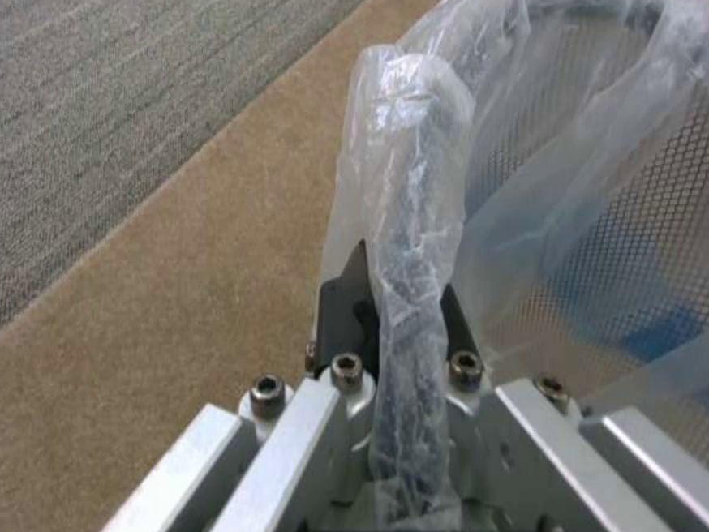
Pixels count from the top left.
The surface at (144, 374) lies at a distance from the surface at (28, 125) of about 30 cm.
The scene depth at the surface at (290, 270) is 45 cm.
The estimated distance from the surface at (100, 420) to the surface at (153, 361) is 6 cm.
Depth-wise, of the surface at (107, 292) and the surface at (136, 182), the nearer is the surface at (107, 292).
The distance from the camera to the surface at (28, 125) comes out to 46 cm.
